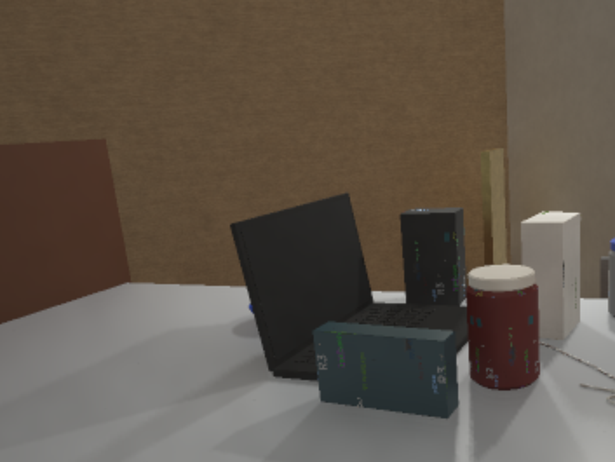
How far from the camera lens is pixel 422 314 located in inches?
39.77

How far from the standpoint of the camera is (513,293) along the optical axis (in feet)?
2.273

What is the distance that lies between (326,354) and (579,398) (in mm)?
293

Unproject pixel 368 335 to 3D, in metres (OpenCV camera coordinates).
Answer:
(0.068, 0.117, 0.698)

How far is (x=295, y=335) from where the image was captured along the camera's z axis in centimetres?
90.0

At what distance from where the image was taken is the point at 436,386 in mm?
662

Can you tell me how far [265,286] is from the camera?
86.3cm

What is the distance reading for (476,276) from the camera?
72.0 cm

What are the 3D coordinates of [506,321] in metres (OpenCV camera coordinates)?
(0.226, 0.104, 0.696)

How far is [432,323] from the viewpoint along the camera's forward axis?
0.962 m

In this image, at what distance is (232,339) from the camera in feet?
3.408

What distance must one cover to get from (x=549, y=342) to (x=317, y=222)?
396 mm

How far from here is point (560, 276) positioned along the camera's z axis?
2.762 ft

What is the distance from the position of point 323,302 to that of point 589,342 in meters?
0.398

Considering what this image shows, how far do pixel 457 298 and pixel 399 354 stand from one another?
427mm

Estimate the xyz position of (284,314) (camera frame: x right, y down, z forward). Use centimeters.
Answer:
(-3.0, 11.8, 88.8)
